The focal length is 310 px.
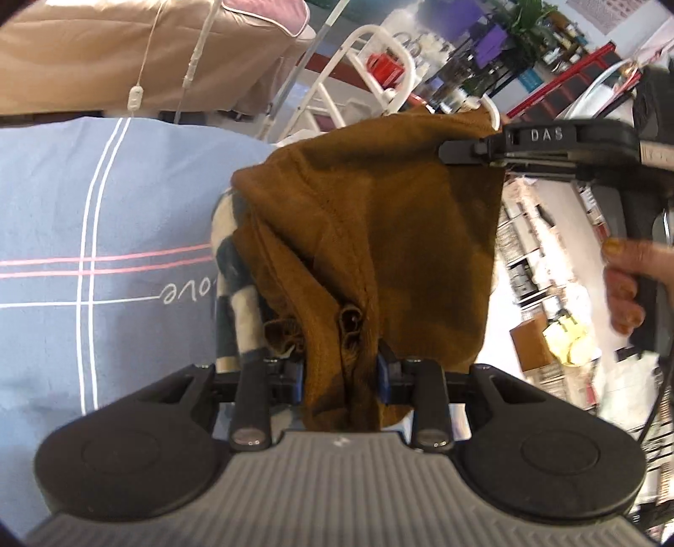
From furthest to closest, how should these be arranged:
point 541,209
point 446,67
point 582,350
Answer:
point 541,209, point 582,350, point 446,67

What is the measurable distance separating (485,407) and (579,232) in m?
2.632

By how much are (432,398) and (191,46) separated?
3.507ft

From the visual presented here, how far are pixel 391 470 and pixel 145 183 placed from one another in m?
0.388

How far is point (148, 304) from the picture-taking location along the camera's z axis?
257 millimetres

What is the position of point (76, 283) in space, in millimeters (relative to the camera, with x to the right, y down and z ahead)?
(-256, 10, 218)

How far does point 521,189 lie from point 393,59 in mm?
1902

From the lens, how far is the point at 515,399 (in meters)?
0.076

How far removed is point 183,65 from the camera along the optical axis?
0.740 meters

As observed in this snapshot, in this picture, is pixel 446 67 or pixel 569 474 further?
pixel 446 67

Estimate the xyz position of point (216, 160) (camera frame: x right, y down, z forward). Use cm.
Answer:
(-16.1, -14.3, 35.6)

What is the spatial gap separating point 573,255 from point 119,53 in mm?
2904

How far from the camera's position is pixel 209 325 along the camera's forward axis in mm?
292

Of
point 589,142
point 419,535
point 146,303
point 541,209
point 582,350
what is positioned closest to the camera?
point 419,535

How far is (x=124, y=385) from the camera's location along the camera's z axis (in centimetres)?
20.4

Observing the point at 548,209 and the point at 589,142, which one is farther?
the point at 548,209

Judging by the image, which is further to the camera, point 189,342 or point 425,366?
point 189,342

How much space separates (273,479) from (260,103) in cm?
142.5

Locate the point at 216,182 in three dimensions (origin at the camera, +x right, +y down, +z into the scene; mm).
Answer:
(-153, -111, 347)

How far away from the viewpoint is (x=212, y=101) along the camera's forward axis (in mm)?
964

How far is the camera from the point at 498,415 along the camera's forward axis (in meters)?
0.064

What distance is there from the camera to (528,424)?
2.25 inches

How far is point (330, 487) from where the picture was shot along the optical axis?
0.046 metres
